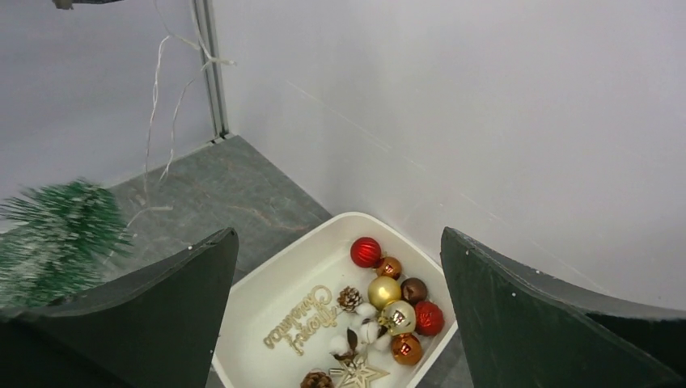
Question: Is the red ball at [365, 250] too wide for gripper fingers that max out at 130 millimetres?
Answer: No

Question: How do I get the white tray at [313, 263] to the location of the red ball at [365, 250]? Answer in camera directions: left/right, up/down, forward/back. (in millimeters)
Answer: Right by 94 millimetres; up by 26 millimetres; back by 11 millimetres

Question: Could you work out how the white cotton ornament at [365, 310] must move to reach the white tray at [313, 263], in terms of the camera's left/right, up/down and forward/back? (in millimeters)
Answer: Left by 90 millimetres; up by 62 millimetres; forward by 80 millimetres

